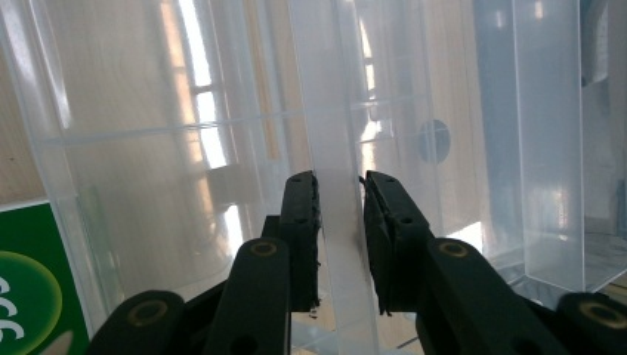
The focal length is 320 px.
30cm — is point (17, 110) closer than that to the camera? Yes.
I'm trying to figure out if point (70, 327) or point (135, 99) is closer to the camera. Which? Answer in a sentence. Point (70, 327) is nearer.
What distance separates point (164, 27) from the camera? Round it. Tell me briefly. Around 24cm.
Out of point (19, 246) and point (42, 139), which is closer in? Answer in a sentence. Point (19, 246) is in front.
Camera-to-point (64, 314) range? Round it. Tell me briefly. About 16cm.
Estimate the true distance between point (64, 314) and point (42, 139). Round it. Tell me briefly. Estimated: 12cm.
